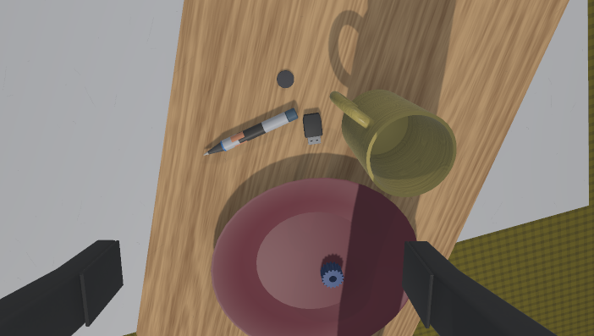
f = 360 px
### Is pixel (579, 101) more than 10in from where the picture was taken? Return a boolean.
true

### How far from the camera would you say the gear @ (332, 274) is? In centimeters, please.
The camera is 45.0cm from the gear @ (332, 274).

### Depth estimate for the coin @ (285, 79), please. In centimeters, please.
Estimated at 37.5cm.

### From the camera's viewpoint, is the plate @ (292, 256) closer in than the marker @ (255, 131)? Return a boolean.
false

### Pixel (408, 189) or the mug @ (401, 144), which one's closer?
Pixel (408, 189) is closer.

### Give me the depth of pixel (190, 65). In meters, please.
Roughly 0.364m from the viewpoint.

